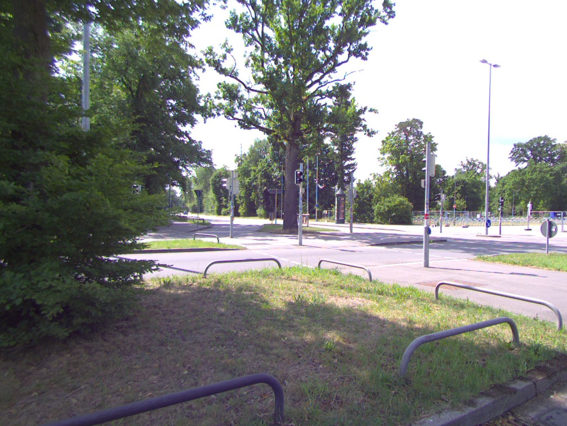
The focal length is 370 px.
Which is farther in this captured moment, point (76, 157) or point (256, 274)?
point (256, 274)

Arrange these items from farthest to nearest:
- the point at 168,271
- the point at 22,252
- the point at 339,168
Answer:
1. the point at 339,168
2. the point at 168,271
3. the point at 22,252

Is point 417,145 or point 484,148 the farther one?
point 417,145

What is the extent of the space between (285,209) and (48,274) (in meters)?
21.1

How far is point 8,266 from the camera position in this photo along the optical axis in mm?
3524

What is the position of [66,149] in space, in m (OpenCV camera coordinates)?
(-2.65, -0.74, 4.64)

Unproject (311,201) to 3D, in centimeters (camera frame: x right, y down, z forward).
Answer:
(577, -216, 7682)

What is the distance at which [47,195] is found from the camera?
3.96 m

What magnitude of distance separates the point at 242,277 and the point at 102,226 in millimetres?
3955

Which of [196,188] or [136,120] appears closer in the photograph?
[136,120]

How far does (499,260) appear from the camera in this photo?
1141 centimetres

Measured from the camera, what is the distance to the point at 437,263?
35.2 ft

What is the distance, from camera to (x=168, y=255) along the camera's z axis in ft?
37.2

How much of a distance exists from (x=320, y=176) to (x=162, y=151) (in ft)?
152

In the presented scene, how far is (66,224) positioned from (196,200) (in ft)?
97.9

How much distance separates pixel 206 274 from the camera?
7678mm

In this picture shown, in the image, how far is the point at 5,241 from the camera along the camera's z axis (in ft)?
11.2

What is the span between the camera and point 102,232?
155 inches

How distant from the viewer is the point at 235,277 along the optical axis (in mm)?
7452

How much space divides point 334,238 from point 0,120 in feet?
52.5

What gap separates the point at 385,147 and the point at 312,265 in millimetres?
74026

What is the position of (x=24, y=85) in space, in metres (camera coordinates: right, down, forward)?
(-2.42, -1.15, 3.58)

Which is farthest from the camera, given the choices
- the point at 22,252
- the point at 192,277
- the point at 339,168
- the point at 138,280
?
the point at 339,168
